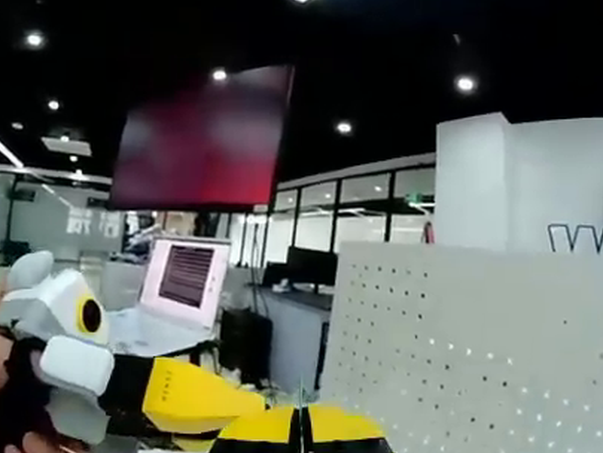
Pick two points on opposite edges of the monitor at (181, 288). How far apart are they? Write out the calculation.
Actual span ≈ 22.6 cm
Endpoints: (175, 318), (194, 238)
Span in pixels = √((194 - 175)² + (318 - 238)²) = 82 px
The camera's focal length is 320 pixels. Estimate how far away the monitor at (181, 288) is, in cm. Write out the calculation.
Distance = focal length × actual span / span in pixels = 320 × 22.6 / 82 = 88.2 cm
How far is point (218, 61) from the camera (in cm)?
265.5
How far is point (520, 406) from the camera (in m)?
0.24
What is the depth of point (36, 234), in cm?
458.2
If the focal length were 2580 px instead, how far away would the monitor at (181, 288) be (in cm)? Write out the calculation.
Distance = focal length × actual span / span in pixels = 2580 × 22.6 / 82 = 711.1 cm
